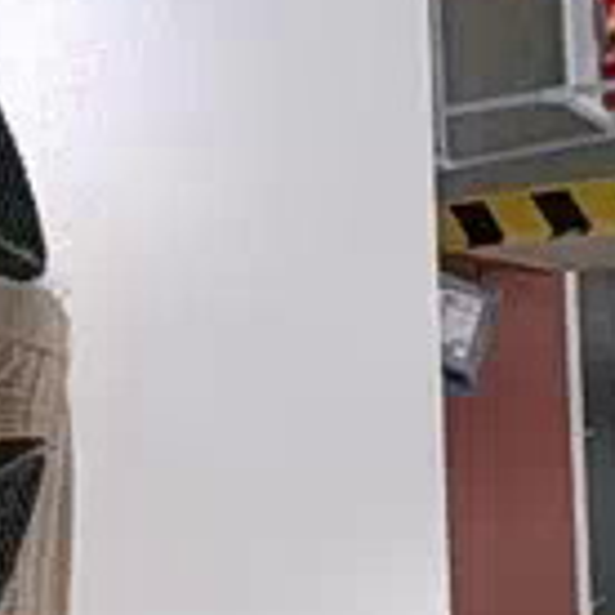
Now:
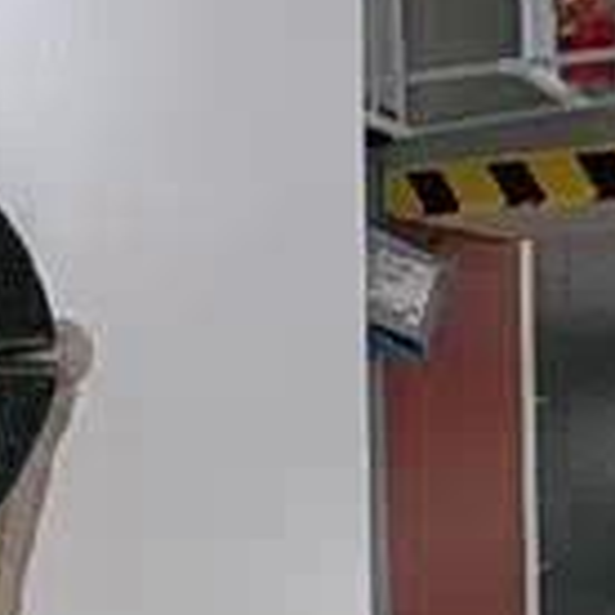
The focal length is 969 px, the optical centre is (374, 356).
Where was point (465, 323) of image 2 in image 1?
[513, 355]
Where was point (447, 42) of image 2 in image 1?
[487, 74]
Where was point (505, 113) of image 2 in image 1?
[549, 143]
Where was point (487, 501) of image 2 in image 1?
[538, 535]
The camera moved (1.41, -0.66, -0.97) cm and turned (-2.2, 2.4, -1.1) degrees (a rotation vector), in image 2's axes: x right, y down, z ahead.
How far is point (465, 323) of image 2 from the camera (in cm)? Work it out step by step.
Match in image 1: (513, 355)
Lens distortion: small
Corrected for the turn = (513, 355) rotated by (2.2, -2.4, 1.1) degrees = (472, 320)
Disparity in x = 472 - 465 = 7 px, too small to triangulate
Depth by eye ~ 250.2 cm
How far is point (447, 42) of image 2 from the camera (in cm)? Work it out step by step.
Match in image 1: (487, 74)
Lens distortion: small
Corrected for the turn = (487, 74) rotated by (2.2, -2.4, 1.1) degrees = (453, 36)
Disparity in x = 453 - 447 = 6 px, too small to triangulate
Depth by eye ~ 202.1 cm
